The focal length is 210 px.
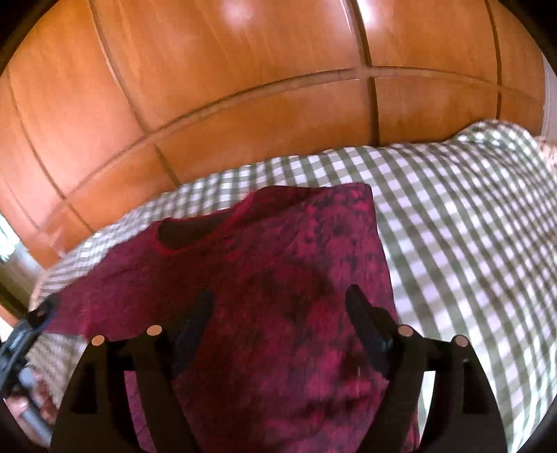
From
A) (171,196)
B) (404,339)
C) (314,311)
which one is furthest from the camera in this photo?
(171,196)

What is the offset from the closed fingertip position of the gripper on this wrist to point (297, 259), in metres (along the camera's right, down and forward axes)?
(0.018, -0.014, 0.047)

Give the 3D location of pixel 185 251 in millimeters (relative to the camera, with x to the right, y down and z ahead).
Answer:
(-102, 22, 232)

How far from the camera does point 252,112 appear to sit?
0.320 meters

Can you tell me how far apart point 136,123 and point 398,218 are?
458mm

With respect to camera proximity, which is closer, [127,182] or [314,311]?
[314,311]

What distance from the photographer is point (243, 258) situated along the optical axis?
19.5 cm

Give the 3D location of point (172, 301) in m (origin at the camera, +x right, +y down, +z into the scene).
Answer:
(-0.102, 0.069, 0.189)

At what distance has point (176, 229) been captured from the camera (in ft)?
0.912

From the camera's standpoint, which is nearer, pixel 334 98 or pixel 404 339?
pixel 404 339

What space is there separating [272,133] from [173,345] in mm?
357

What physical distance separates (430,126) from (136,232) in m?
0.609

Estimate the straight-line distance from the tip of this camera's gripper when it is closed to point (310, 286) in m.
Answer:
0.042

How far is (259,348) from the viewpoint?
0.140m

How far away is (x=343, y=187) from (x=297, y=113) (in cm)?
20.7

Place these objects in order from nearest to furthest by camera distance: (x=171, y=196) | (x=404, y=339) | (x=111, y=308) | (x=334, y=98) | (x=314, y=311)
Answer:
1. (x=404, y=339)
2. (x=314, y=311)
3. (x=111, y=308)
4. (x=334, y=98)
5. (x=171, y=196)

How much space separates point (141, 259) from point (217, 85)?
28.9 cm

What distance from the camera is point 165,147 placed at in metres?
0.357

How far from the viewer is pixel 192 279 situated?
20.0 cm

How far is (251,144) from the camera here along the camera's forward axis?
1.190ft

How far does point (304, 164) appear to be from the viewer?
0.311 metres

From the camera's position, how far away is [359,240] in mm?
167

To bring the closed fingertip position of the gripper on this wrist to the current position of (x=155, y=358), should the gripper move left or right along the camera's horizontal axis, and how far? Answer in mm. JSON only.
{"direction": "left", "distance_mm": 42}

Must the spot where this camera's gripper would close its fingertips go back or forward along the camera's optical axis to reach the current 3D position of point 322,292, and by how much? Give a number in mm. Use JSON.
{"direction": "forward", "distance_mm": 26}

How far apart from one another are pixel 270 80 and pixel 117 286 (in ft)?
1.247

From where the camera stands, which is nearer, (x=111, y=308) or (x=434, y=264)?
(x=434, y=264)

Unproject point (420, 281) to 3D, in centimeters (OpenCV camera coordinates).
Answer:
(13.5, 4.6, 16.2)
